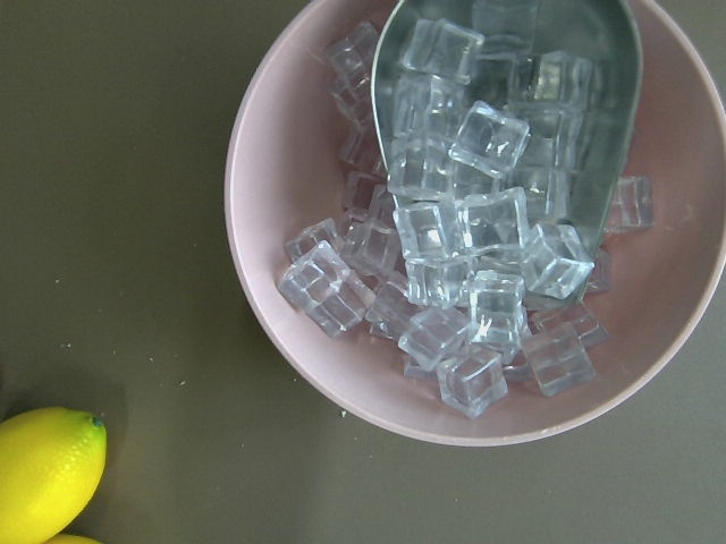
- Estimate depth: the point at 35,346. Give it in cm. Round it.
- 32 cm
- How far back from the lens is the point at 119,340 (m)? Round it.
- 0.32 m
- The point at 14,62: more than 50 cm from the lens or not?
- No
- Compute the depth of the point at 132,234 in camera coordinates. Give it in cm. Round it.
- 32 cm
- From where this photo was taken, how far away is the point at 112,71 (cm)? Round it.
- 31 cm
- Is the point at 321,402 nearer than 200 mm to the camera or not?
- No
